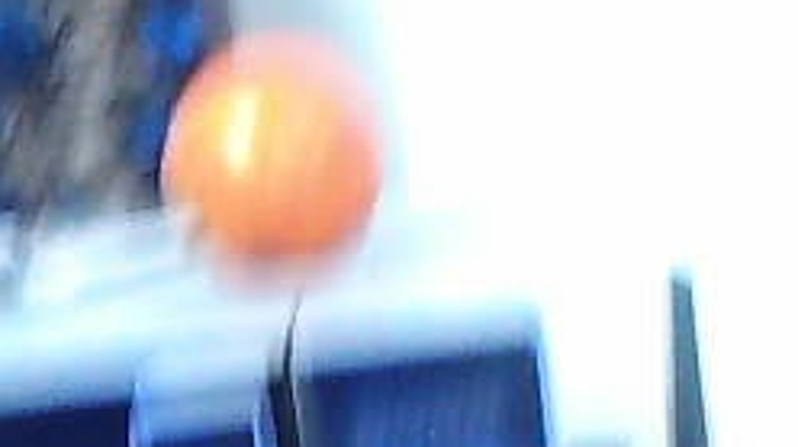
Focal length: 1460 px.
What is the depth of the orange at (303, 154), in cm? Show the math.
Actual size ≈ 7.4 cm
Edges: (165, 154), (381, 154)
Apparent size = 381 − 165 = 216 px
Depth = focal length × actual size ÷ apparent size = 1460 × 7.4 ÷ 216 = 50.0 cm
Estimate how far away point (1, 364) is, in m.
0.441
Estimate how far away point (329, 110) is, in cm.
49.6
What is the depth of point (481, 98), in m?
0.845
